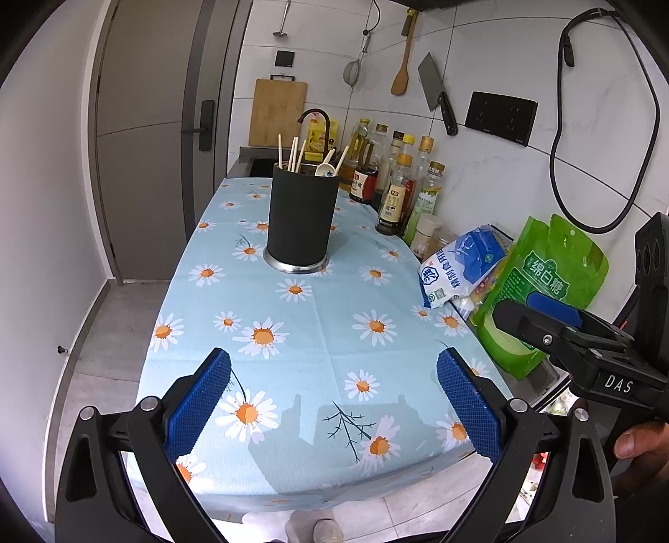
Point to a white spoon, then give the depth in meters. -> (325, 168), 0.398 m
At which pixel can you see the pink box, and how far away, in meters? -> Pink box not found.
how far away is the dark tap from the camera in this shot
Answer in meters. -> About 1.064 m.
